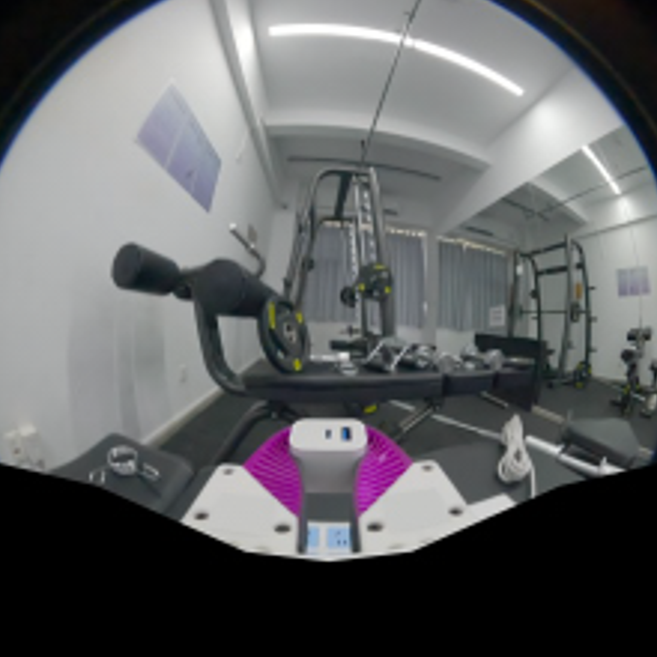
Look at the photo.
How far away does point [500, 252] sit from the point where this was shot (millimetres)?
4539 mm

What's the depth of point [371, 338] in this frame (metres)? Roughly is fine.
2.27 m

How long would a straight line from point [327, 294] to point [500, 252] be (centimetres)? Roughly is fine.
385 cm

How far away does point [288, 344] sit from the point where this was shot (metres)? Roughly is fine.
0.81 m

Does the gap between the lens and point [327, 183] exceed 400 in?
nope

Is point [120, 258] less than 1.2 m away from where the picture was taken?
yep

